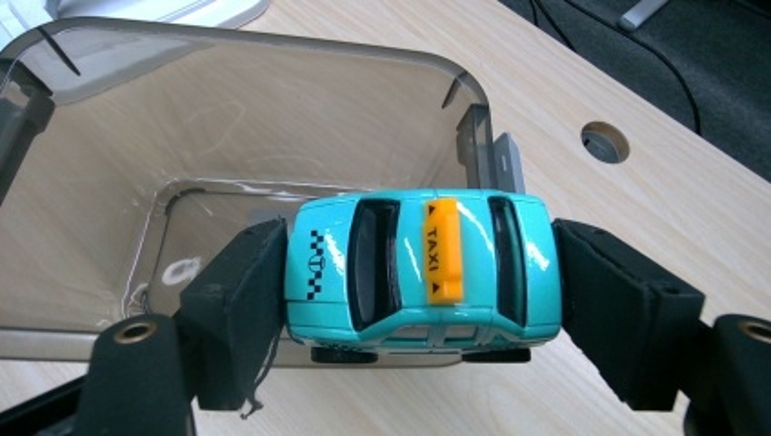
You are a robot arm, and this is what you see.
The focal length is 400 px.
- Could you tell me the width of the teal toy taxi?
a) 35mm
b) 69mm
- a
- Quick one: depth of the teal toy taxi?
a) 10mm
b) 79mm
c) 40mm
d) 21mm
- b
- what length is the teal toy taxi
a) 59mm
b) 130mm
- a
